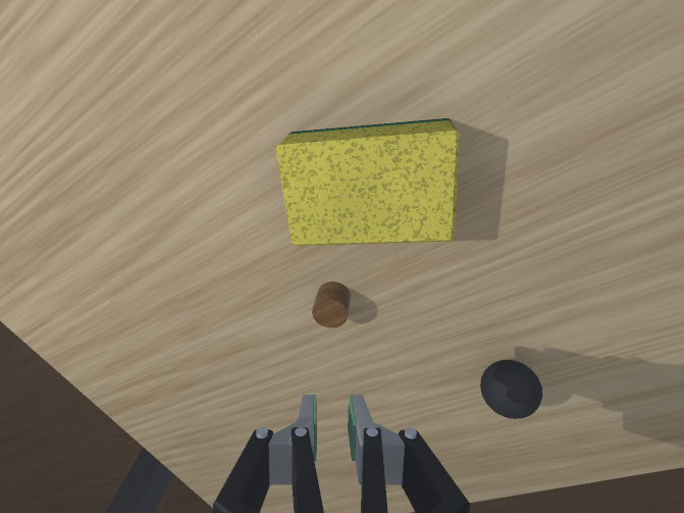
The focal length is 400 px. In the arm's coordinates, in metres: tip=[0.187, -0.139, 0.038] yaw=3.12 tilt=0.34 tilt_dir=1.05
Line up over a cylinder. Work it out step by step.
Cylinder: pixel (331, 305)
Going straight down, the gripper lands at: (354, 267)
Error right in the image ≈ -0.014 m
Error up in the image ≈ -0.020 m
Image right, in the arm's axes = (cos(yaw), sin(yaw)) = (cos(3.12), sin(3.12)) = (-1.000, 0.022)
Image up, in the arm's axes = (-sin(yaw), cos(yaw)) = (-0.022, -1.000)
Move = error right × image right + error up × image up = -0.014 × (-1.000, 0.022) + (-0.020) × (-0.022, -1.000) = (0.014, 0.020) m
New position = tip + move = (0.187, -0.139) + (0.014, 0.020) = (0.201, -0.119) m
Distance to move = √(0.014² + 0.020²) = 0.024 m
Already lined up (within 0.02 m)? 0.024 ≥ 0.02, so no
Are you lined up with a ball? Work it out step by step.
Ball: pixel (511, 389)
Going straight down, the gripper lands at: (354, 267)
Error right in the image ≈ 0.119 m
Error up in the image ≈ -0.067 m
Image right, in the arm's axes = (cos(yaw), sin(yaw)) = (cos(3.12), sin(3.12)) = (-1.000, 0.022)
Image up, in the arm's axes = (-sin(yaw), cos(yaw)) = (-0.022, -1.000)
Move = error right × image right + error up × image up = 0.119 × (-1.000, 0.022) + (-0.067) × (-0.022, -1.000) = (-0.118, 0.070) m
New position = tip + move = (0.187, -0.139) + (-0.118, 0.070) = (0.069, -0.069) m
Distance to move = √((-0.118)² + 0.070²) = 0.137 m
Lined up (within 0.02 m)? 0.137 ≥ 0.02, so no
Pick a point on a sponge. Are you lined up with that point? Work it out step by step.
Sponge: pixel (371, 183)
Going straight down, the gripper lands at: (354, 267)
Error right in the image ≈ 0.007 m
Error up in the image ≈ 0.079 m
Image right, in the arm's axes = (cos(yaw), sin(yaw)) = (cos(3.12), sin(3.12)) = (-1.000, 0.022)
Image up, in the arm's axes = (-sin(yaw), cos(yaw)) = (-0.022, -1.000)
Move = error right × image right + error up × image up = 0.007 × (-1.000, 0.022) + 0.079 × (-0.022, -1.000) = (-0.009, -0.079) m
New position = tip + move = (0.187, -0.139) + (-0.009, -0.079) = (0.178, -0.218) m
Distance to move = √((-0.009)² + (-0.079)²) = 0.080 m
Lined up (within 0.02 m)? 0.080 ≥ 0.02, so no
